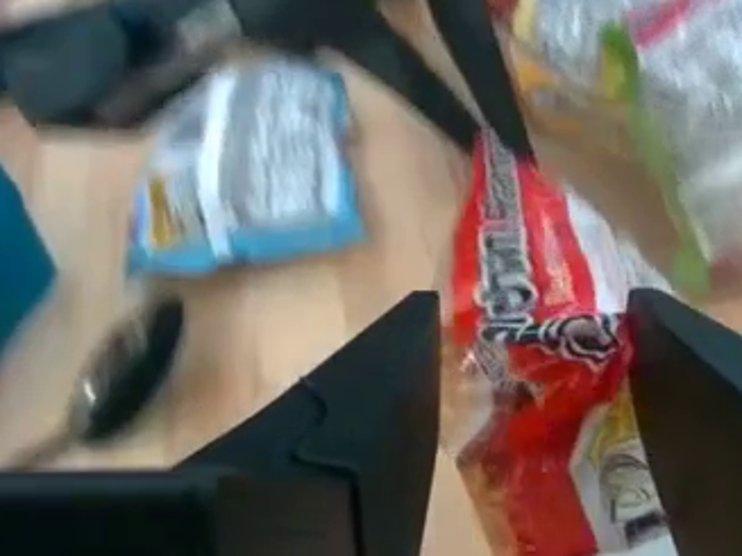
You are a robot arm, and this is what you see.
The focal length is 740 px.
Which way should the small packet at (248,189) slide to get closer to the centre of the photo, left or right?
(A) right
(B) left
A

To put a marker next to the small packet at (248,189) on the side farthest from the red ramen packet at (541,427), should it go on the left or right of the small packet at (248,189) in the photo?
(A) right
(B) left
B

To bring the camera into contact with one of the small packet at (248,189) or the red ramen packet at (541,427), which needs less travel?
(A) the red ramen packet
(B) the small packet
A

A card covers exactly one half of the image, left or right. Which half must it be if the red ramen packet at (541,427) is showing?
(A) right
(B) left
B

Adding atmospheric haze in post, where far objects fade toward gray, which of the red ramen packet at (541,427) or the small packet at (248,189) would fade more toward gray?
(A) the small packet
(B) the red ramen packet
A

